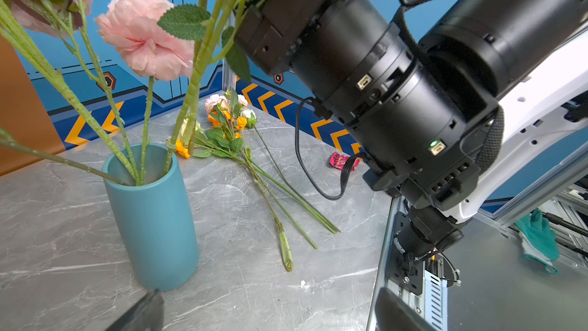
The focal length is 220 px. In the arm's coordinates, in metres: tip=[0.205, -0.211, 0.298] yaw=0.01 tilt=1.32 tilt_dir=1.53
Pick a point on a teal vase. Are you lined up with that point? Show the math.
Teal vase: pixel (153, 218)
Where the gripper would land if lowered vertically: below the image
Gap right in the image ≈ -0.108 m
Gap up in the image ≈ 0.116 m
Image right, in the arm's axes = (cos(yaw), sin(yaw)) = (cos(0.01), sin(0.01)) = (1.000, 0.010)
Image up, in the arm's axes = (-sin(yaw), cos(yaw)) = (-0.010, 1.000)
Move = gap right × image right + gap up × image up = -0.108 × (1.000, 0.010) + 0.116 × (-0.010, 1.000) = (-0.109, 0.115) m
Target = tip + move = (0.205, -0.211) + (-0.109, 0.115) = (0.096, -0.096) m
Distance to move = √((-0.109)² + 0.115²) = 0.158 m
Lined up (within 0.02 m)? 0.158 ≥ 0.02, so no
